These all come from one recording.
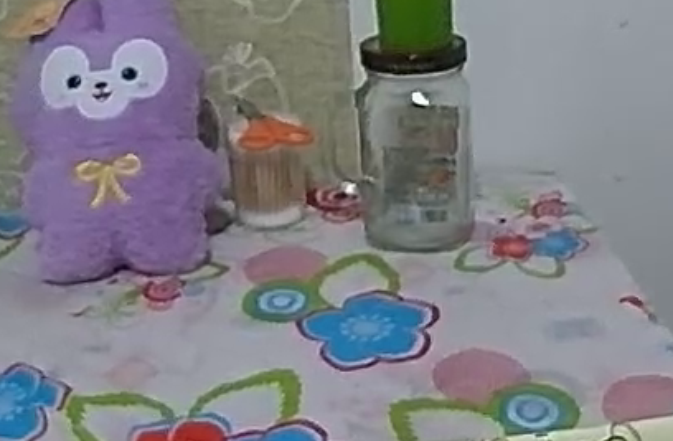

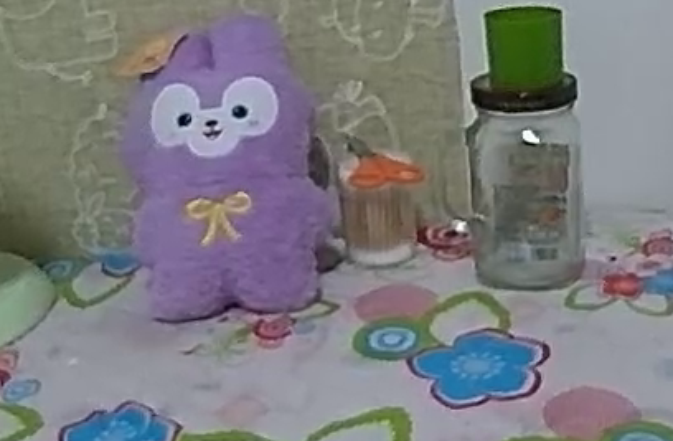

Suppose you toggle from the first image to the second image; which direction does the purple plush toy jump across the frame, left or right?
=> right
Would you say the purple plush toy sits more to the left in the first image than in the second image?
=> yes
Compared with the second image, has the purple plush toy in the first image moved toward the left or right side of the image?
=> left
